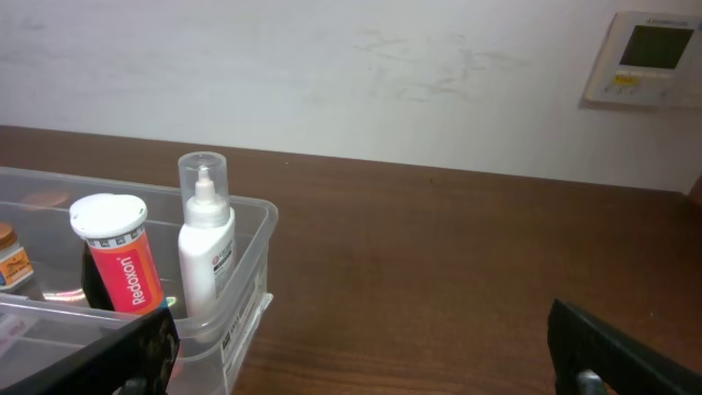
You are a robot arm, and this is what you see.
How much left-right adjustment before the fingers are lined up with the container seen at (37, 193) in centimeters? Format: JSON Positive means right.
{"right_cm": -26.2}
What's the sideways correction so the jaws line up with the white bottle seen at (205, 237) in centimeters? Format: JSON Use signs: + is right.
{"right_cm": -9.6}
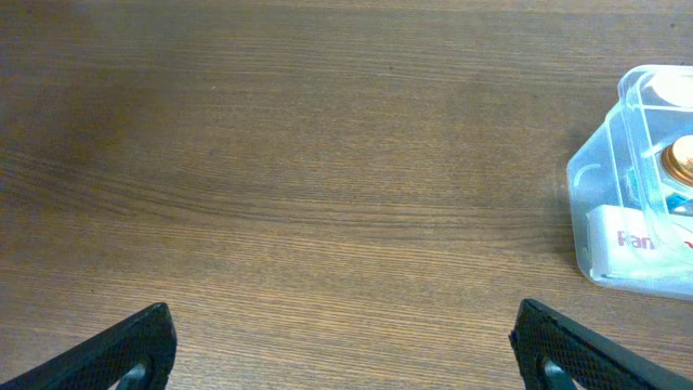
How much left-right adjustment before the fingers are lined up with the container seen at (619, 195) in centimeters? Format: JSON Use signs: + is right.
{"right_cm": 20.0}
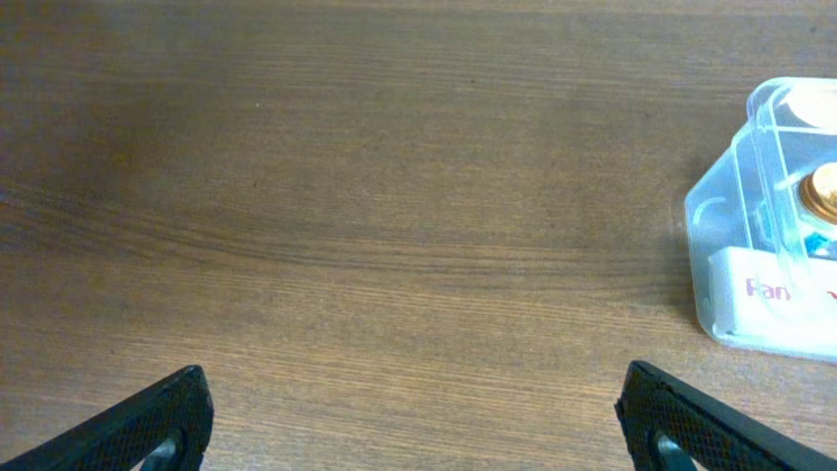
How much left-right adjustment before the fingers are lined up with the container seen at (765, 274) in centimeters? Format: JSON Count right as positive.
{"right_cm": 20.7}
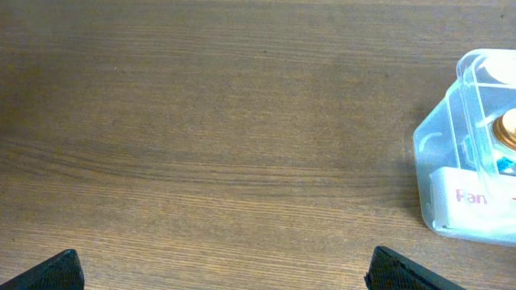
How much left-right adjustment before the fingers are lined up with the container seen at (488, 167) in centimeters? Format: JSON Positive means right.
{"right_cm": 17.0}
